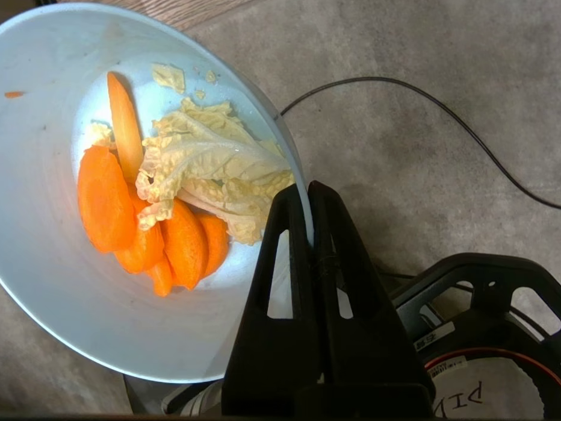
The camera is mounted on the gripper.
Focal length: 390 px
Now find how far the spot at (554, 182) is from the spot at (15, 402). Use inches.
54.1
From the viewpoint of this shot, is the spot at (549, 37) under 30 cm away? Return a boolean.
False
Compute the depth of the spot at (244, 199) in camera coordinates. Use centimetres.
13.9
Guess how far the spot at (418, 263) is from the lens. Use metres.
0.757
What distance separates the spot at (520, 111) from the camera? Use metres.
0.660
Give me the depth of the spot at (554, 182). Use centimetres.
68.8
